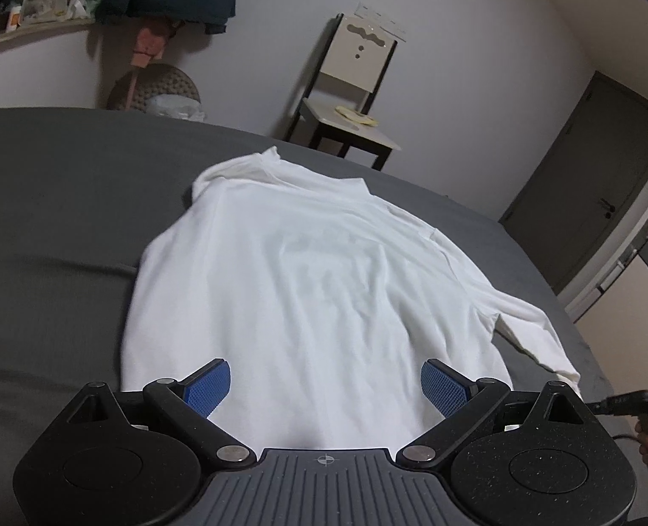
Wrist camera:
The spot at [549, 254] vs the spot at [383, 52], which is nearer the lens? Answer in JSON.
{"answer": "spot at [383, 52]"}
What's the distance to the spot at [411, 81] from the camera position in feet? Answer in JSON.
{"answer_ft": 5.1}
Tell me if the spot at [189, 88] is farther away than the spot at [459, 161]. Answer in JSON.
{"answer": false}
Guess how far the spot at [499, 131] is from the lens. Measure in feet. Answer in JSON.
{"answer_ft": 6.2}
